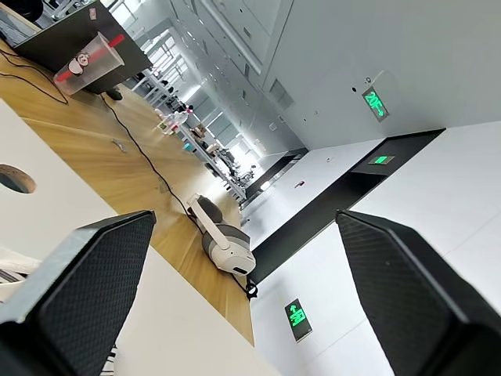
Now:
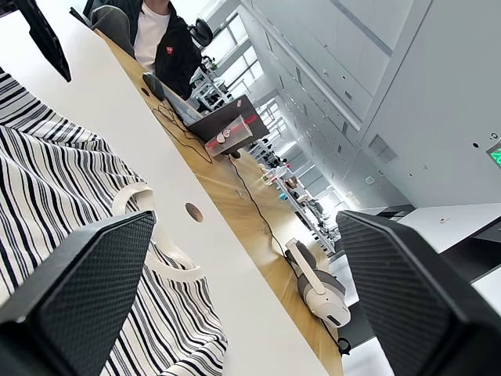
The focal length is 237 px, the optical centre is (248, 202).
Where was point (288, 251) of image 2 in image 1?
[190, 208]
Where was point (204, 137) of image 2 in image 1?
[50, 65]
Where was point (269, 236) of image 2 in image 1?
[167, 195]
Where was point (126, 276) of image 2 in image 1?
on the gripper
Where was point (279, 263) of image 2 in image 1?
[179, 224]
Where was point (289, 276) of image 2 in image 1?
[192, 236]
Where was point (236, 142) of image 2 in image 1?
[101, 73]
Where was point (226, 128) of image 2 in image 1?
[82, 52]
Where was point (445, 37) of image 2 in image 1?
out of view
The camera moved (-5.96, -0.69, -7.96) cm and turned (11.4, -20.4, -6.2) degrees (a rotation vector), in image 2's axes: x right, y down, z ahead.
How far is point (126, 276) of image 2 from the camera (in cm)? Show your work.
In image 1: it moves with the camera, so can't triangulate
Depth by eye ≈ 8.1 cm
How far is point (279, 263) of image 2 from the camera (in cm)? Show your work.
In image 1: (179, 224)
Lens distortion: small
Without the rotation = (179, 224) rotated by (-11.4, 20.4, 6.2) degrees = (260, 269)
Shift in x = 260 - 279 = -19 px
Pixels from centre = 260 - 248 = 12 px
Depth = (focal length * move right - pixels from centre * move ahead) / shift = (237 * (-5.96) - 12 * (-7.96)) / (-19) = (-1412.52 - (-95.52)) / (-19) = -1317 / (-19) = 69.3 cm
